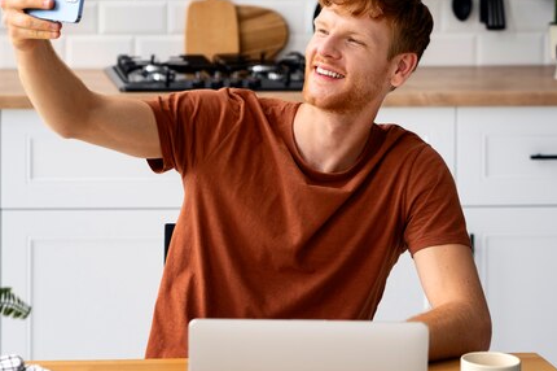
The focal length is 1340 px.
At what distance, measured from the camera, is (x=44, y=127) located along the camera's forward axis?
319 centimetres

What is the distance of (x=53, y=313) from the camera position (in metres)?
3.26

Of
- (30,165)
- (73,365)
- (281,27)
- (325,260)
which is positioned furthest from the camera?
(281,27)

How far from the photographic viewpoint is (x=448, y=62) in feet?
12.9

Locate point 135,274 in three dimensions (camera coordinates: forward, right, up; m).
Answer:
(3.28, -0.35, -0.22)

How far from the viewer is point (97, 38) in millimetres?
3850

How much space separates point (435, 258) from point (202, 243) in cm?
37

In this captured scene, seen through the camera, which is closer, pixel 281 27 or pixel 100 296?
pixel 100 296

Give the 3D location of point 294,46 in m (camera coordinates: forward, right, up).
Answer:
(3.92, 0.05, 0.41)

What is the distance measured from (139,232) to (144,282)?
124 millimetres

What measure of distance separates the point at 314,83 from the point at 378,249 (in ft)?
0.93

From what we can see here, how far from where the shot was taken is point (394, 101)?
10.6 feet

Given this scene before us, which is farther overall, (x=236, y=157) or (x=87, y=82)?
(x=87, y=82)

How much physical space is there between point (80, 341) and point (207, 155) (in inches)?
50.0

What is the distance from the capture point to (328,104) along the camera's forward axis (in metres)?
2.12

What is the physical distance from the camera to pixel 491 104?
129 inches

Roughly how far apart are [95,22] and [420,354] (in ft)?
8.66

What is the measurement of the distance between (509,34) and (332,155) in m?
1.94

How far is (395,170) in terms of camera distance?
2.10m

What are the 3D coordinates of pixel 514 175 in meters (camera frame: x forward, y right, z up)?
(3.31, 0.58, 0.02)

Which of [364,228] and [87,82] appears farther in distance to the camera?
[87,82]

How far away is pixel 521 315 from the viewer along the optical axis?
3.37 m

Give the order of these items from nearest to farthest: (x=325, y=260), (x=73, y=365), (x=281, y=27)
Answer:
1. (x=73, y=365)
2. (x=325, y=260)
3. (x=281, y=27)
